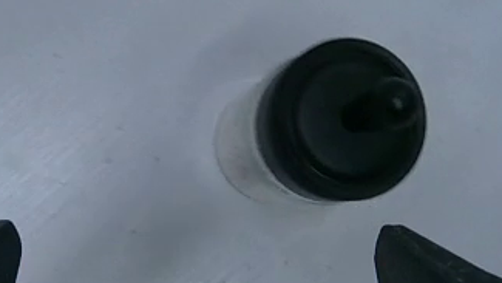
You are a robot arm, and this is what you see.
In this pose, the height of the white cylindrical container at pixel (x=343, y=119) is 14.6 centimeters.
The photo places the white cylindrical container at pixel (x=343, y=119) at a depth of 21.3 centimeters.
